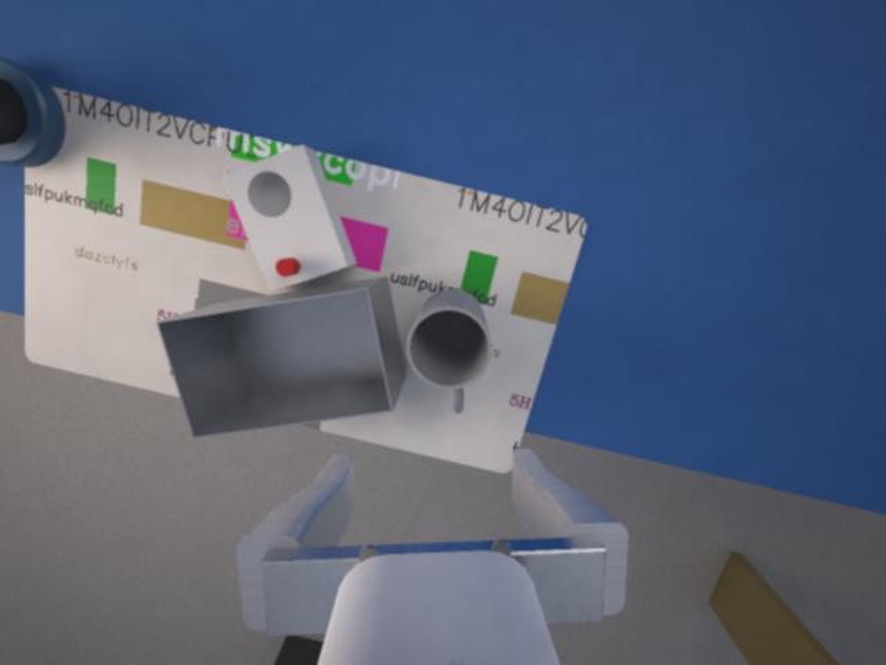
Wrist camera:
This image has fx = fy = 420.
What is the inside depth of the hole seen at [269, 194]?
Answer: around 2.2 centimeters
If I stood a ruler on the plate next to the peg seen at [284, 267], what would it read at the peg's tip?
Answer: around 1.7 centimeters
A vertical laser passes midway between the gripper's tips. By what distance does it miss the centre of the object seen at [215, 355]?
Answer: around 14.0 centimeters
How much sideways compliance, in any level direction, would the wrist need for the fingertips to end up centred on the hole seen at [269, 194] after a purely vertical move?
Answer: around 20.3 centimeters
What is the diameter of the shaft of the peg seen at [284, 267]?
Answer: around 1.6 centimeters
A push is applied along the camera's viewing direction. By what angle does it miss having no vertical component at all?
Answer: around 76°
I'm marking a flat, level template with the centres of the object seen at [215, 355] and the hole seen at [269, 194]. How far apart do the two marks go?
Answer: around 14.0 centimeters
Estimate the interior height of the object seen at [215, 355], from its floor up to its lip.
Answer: around 8.9 centimeters
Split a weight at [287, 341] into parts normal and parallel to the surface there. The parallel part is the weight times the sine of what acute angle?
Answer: around 0°
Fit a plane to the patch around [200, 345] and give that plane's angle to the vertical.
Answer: around 0°
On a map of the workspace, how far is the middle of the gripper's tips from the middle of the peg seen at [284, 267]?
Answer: around 15.7 centimeters
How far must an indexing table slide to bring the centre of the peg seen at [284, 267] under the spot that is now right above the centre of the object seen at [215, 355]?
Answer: around 7.7 centimeters
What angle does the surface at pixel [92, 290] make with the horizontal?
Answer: around 0°
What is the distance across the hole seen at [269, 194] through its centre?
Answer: around 3.9 centimeters
